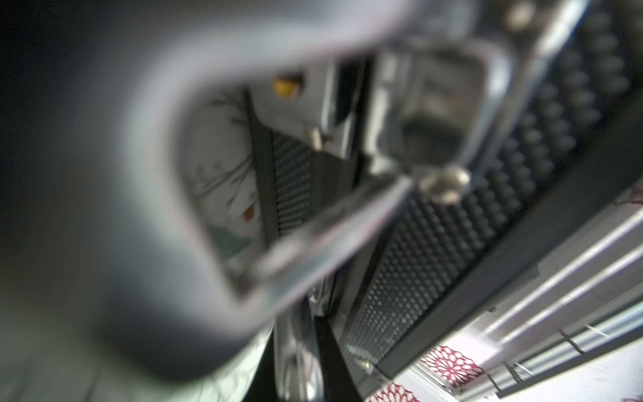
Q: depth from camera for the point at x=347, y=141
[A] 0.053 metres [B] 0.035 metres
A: [A] 0.053 metres
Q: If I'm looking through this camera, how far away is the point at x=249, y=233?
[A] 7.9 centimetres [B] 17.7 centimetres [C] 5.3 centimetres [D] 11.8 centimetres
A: [A] 7.9 centimetres
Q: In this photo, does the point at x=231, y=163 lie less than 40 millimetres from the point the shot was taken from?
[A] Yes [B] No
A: [B] No
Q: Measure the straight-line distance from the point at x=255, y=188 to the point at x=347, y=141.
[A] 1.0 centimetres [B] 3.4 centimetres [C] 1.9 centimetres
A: [B] 3.4 centimetres
